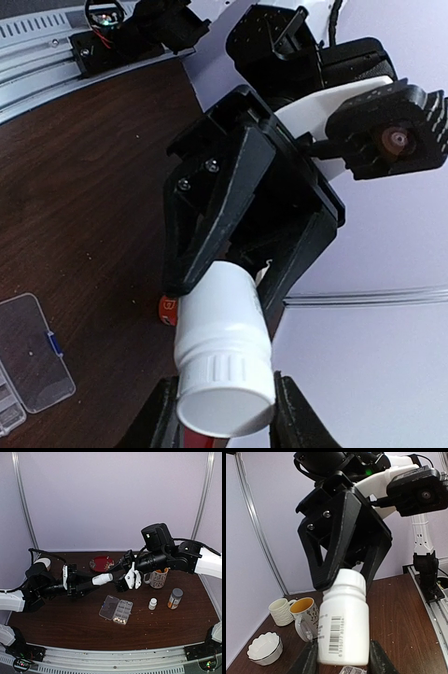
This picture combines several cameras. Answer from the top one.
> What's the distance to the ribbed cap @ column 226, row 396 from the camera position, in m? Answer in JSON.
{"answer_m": 0.073}
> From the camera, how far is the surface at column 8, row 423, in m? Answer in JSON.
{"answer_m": 0.235}
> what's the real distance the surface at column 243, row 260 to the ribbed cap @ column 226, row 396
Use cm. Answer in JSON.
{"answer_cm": 10.6}
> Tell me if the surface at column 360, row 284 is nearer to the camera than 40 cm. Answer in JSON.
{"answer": false}
